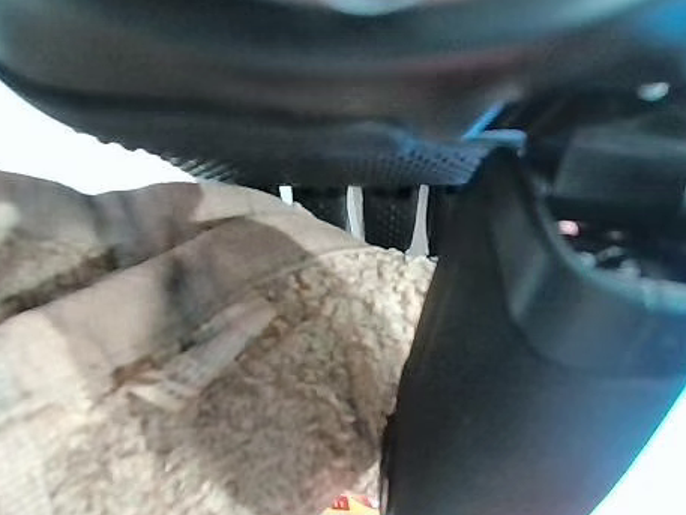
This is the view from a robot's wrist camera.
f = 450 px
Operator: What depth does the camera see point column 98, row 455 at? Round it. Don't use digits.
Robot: nine centimetres
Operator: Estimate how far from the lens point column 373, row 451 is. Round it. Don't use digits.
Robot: ten centimetres
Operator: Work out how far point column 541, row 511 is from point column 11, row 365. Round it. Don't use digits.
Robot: eleven centimetres
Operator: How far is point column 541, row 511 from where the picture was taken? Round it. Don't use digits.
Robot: seven centimetres
